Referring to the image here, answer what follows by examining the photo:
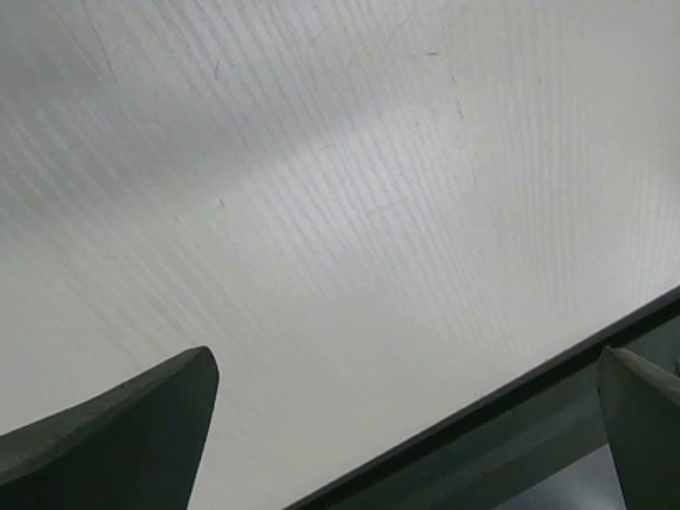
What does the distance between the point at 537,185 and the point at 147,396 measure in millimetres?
201

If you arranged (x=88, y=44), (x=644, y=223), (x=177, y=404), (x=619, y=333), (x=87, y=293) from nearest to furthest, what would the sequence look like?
(x=177, y=404)
(x=88, y=44)
(x=87, y=293)
(x=644, y=223)
(x=619, y=333)

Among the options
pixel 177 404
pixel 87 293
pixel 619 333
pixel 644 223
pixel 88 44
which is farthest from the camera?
pixel 619 333

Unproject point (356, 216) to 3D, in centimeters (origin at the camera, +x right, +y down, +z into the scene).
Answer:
(0.7, -1.4, 24.6)

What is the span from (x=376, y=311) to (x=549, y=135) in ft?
0.34

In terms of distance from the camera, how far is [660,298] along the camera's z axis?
0.39 meters

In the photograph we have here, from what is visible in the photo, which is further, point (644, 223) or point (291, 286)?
point (644, 223)

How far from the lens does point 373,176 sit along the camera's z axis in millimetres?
236

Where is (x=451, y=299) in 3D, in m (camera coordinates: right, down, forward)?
(0.052, 0.021, 0.301)

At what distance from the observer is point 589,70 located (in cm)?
24.0

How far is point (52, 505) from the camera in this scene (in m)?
0.09

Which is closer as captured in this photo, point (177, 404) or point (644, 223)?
point (177, 404)

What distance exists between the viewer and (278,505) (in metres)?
0.37

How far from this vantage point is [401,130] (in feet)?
0.75

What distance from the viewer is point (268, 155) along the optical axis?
0.21 meters

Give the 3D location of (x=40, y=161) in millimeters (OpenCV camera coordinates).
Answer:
(-82, -26, 191)

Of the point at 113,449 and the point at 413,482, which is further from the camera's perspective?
the point at 413,482

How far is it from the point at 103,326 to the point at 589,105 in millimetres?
200

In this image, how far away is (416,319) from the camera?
30.1 centimetres

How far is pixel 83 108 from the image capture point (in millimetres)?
185

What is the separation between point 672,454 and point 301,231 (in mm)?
161

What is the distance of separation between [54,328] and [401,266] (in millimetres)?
131

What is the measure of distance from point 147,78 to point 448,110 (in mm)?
100
